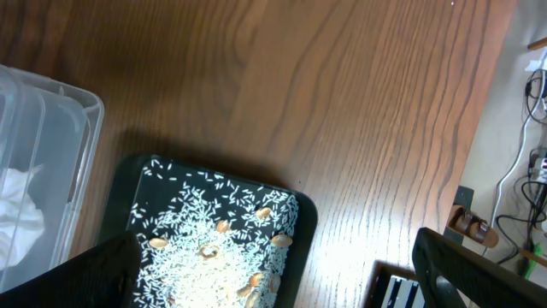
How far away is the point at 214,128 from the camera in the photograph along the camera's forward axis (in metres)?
0.287

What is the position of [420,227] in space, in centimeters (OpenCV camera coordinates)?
(17.0, 8.5, 31.4)

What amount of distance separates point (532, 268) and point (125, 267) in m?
1.855

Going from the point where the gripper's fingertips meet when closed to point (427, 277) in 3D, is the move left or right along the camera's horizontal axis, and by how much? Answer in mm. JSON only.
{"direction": "right", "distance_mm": 50}

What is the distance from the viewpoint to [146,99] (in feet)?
0.914

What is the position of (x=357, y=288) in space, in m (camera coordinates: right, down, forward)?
(0.098, 0.153, 0.311)

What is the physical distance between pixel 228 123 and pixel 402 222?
0.223 m

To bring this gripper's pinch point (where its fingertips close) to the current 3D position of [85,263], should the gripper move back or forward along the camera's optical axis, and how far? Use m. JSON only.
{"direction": "back", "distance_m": 0.025}

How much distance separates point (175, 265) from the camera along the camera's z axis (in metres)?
0.282

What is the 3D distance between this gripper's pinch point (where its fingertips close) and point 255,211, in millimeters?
196

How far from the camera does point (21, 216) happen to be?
254 millimetres

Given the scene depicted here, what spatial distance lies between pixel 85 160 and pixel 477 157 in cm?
152.0

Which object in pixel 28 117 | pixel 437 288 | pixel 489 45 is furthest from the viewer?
pixel 489 45

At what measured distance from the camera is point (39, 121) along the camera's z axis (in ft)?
0.865

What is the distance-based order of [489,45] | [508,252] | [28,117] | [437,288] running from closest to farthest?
[437,288] < [28,117] < [489,45] < [508,252]

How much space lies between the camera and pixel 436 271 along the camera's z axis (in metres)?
0.082

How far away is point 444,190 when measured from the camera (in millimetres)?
314

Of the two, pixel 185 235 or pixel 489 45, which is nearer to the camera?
pixel 185 235

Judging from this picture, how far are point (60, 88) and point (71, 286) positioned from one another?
27.0cm

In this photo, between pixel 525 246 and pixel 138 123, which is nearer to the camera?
pixel 138 123

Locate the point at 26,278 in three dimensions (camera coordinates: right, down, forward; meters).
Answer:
(-0.237, 0.122, 0.267)

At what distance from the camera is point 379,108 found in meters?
0.303

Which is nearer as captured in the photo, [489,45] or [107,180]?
[107,180]

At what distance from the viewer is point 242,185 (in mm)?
286

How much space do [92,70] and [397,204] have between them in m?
0.349

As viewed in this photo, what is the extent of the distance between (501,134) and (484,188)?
0.865 ft

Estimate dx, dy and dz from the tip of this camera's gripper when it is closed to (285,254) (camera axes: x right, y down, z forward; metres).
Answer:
(0.016, 0.073, 0.199)
